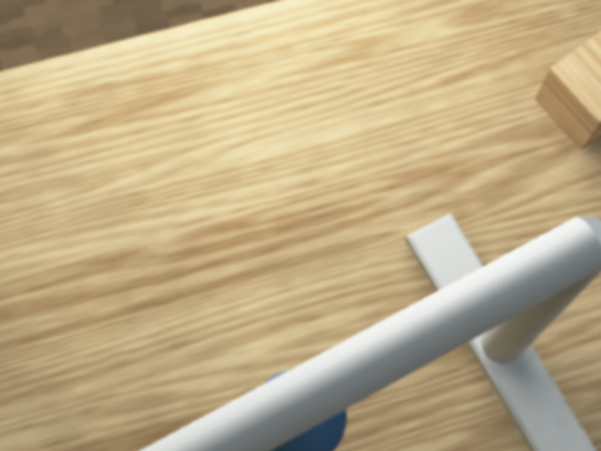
The distance from the camera to the cube near (592, 88) comes out to 25.8 inches.
Given pixel (63, 24) and pixel (550, 86), the farther one from the lens is pixel (63, 24).
The scene depth at pixel (185, 444) is 16.6 inches.
Depth comparison of pixel (528, 325) and pixel (589, 110): the farther is pixel (589, 110).
